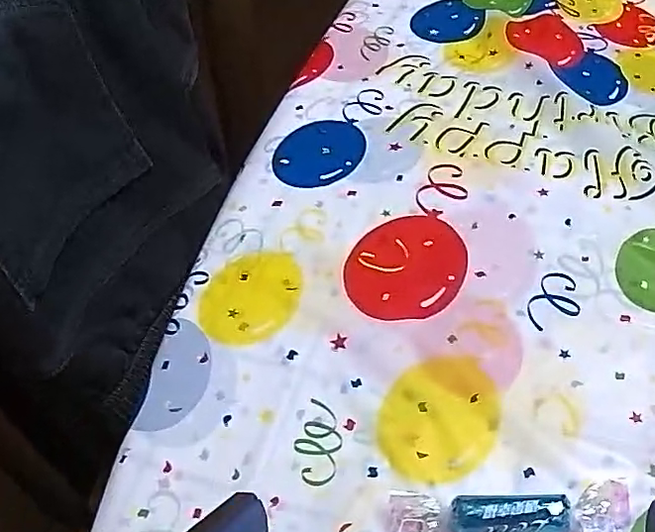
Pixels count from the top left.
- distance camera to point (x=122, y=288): 18 in
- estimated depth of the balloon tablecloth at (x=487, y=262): 11 in
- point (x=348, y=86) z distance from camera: 14 in
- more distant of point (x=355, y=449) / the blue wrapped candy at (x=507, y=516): Point (x=355, y=449)
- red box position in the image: No red box in view
